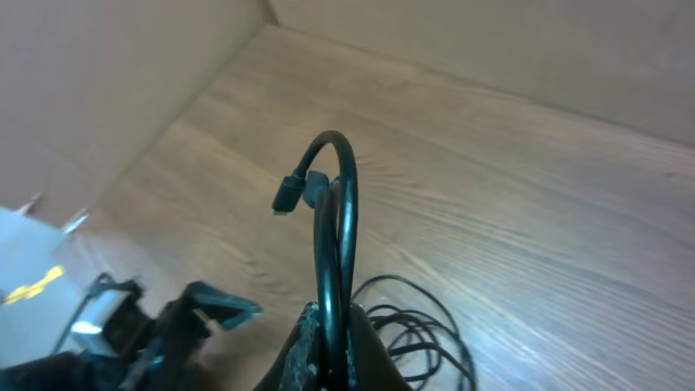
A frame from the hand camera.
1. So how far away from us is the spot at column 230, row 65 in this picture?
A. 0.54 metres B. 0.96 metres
B
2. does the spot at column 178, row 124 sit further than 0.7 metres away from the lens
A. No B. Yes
B
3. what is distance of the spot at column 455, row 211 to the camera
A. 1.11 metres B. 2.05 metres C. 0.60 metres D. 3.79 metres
C
